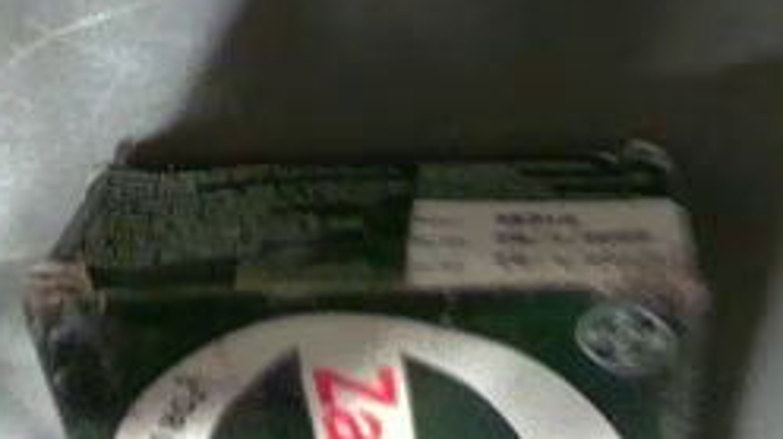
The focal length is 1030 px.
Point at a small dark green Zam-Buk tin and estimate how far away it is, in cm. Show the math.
Location: (367, 348)
Edge pixels: (71, 432), (686, 432)
Size in pixels = 686 − 71 = 615 px
Actual size ≈ 6.0 cm
Depth = focal length × actual size ÷ size in pixels = 1030 × 6.0 ÷ 615 = 10.0 cm
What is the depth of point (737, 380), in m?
0.121
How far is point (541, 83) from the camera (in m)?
0.105
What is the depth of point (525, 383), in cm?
9.4
